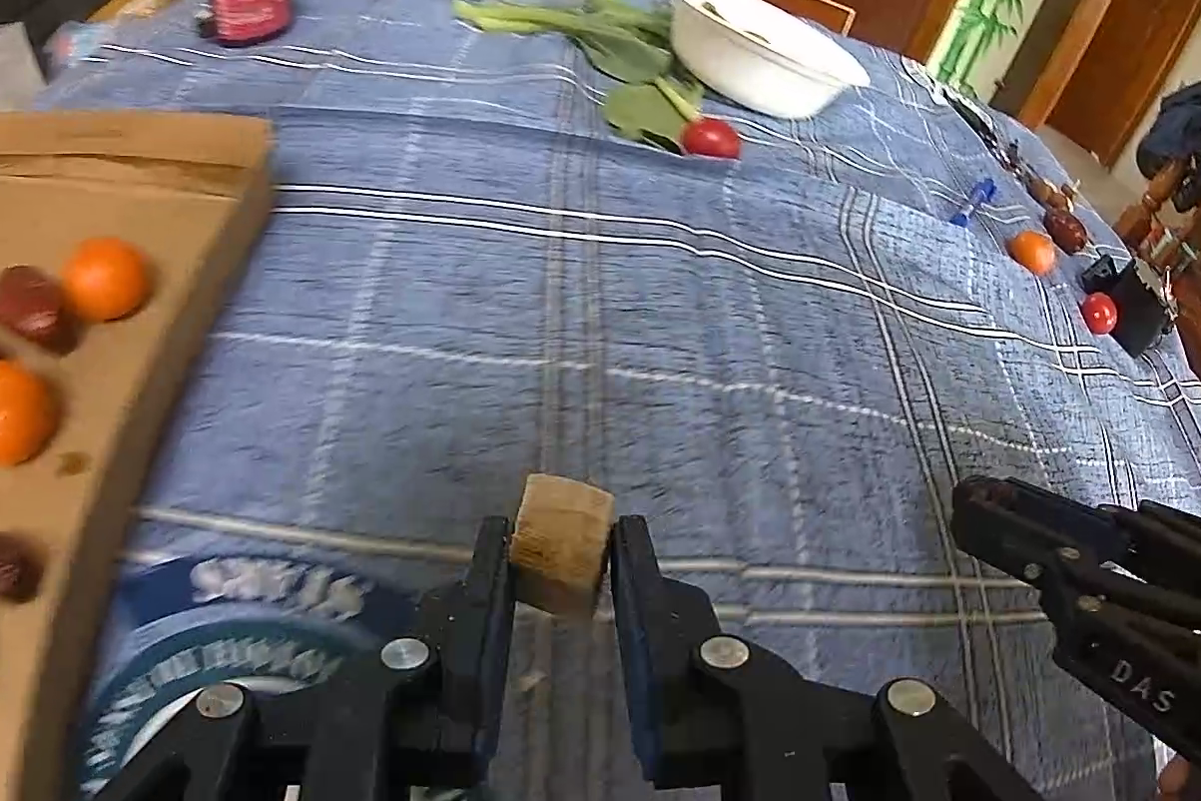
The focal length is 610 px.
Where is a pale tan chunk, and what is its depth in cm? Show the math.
Pixel: (563, 545)
Endpoints: (548, 613), (571, 480)
Size in pixels = √((571 - 548)² + (613 - 480)²) = 135 px
Actual size ≈ 2.5 cm
Distance = focal length · actual size / size in pixels = 610 · 2.5 / 135 = 11.3 cm
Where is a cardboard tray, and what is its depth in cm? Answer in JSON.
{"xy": [187, 341], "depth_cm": 17.1}
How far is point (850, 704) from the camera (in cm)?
6.7
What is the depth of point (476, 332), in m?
0.21
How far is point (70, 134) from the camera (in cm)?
19.9
